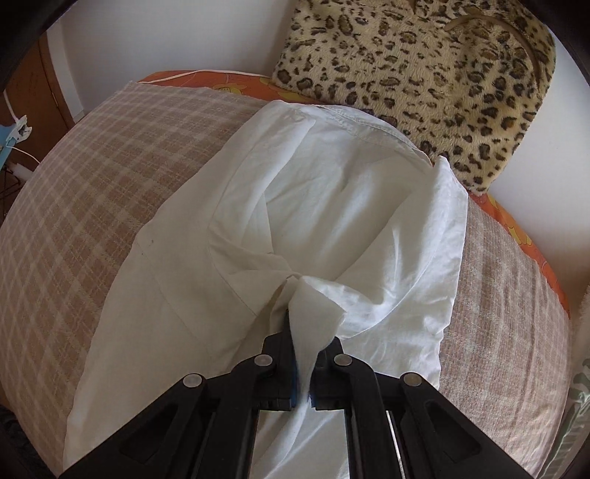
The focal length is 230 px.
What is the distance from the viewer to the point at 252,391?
6.2cm

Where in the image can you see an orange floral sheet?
[516,228]

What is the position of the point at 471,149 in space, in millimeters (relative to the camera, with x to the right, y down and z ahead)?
(227, -138, 206)

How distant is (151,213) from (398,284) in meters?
0.20

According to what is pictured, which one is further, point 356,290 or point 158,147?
point 158,147

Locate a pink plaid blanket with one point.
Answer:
(92, 170)

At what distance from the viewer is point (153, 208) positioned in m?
0.16

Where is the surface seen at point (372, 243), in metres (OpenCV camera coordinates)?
(0.054, -0.009, 0.159)

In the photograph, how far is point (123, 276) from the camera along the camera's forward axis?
12.4 cm

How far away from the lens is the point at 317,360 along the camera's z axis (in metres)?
0.08

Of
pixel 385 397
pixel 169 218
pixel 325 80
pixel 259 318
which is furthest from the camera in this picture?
pixel 325 80

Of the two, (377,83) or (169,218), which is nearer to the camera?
(169,218)

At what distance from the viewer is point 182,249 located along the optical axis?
121 millimetres

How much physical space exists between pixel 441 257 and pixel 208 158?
9.06 inches

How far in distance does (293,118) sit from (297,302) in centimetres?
17.5

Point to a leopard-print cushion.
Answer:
[423, 70]

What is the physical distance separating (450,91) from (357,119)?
0.14 metres

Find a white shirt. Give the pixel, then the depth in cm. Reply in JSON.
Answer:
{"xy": [350, 206], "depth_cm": 17.1}

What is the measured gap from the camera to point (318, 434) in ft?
0.33

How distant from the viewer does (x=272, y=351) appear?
8.7 cm

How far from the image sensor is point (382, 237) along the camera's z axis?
159 mm
